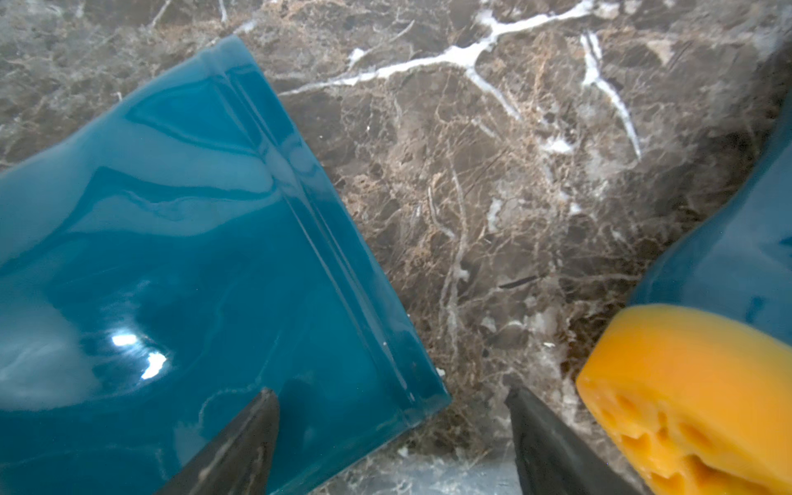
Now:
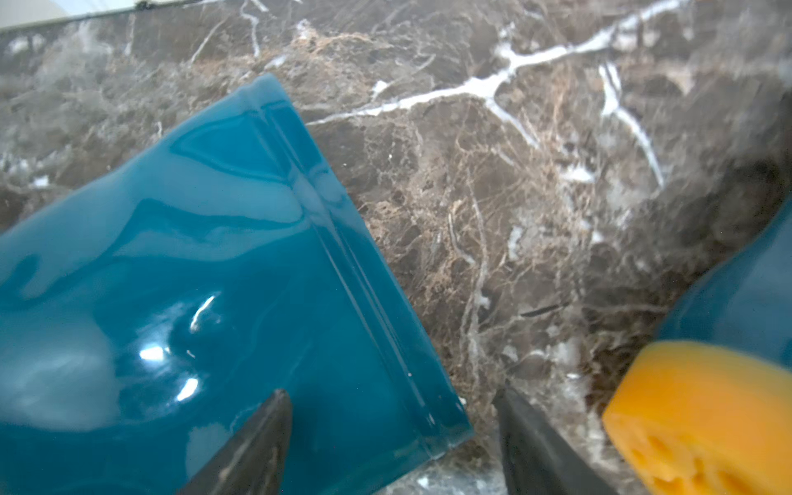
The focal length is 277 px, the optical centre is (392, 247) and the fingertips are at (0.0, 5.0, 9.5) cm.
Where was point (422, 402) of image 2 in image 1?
[399, 372]
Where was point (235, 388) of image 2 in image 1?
[208, 368]
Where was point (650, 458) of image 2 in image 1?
[619, 417]
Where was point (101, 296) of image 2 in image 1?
[58, 275]
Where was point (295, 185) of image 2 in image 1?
[266, 157]
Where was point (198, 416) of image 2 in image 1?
[169, 393]
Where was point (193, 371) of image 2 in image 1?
[164, 350]
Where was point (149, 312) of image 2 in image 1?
[113, 289]
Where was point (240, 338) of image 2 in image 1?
[211, 315]
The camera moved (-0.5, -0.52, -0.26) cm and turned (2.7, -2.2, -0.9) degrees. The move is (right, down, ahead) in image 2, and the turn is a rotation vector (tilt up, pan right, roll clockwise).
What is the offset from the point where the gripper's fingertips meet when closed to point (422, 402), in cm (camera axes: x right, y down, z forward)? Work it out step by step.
Same point in image 1: (399, 372)
Lens distortion: small
Without the rotation = (399, 372) rotated by (-2.7, 2.2, 0.9) degrees = (408, 388)
Disparity in x = 408 − 422 = -14 px
Pixels from centre = 408 − 392 = 16 px
Depth = (focal length × move right − pixels from centre × move ahead) ÷ disparity = (277 × (-0.5) − 16 × (-0.26)) ÷ (-14) = (-138.5 − (-4.16)) ÷ (-14) = -134.34 ÷ (-14) = 9.6 cm
Right of the camera ≈ 1.0 cm
Down from the camera ≈ 5.0 cm
From the fingertips = (right, down, depth) − fingertips = (1.0, 5.0, 9.6) − (0.0, 5.0, 9.5) = (1.0, 0.0, 0.1) cm
Between the fingers? yes
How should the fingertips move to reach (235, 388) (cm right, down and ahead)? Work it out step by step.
Same point in image 1: (208, 368)
Lens distortion: small
Without the rotation = (208, 368) rotated by (-2.7, 2.2, 0.9) degrees = (217, 378)
Disparity in x = 217 − 235 = -18 px
Pixels from centre = 217 − 392 = -175 px
Depth = (focal length × move right − pixels from centre × move ahead) ÷ disparity = (277 × (-0.5) − (-175) × (-0.26)) ÷ (-18) = (-138.5 − 45.5) ÷ (-18) = -184 ÷ (-18) = 10.2 cm
Right of the camera ≈ -5.8 cm
Down from the camera ≈ 4.9 cm
From the fingertips = (right, down, depth) − fingertips = (-5.8, 4.9, 10.2) − (0.0, 5.0, 9.5) = (-5.8, -0.1, 0.7) cm
Between the fingers? no
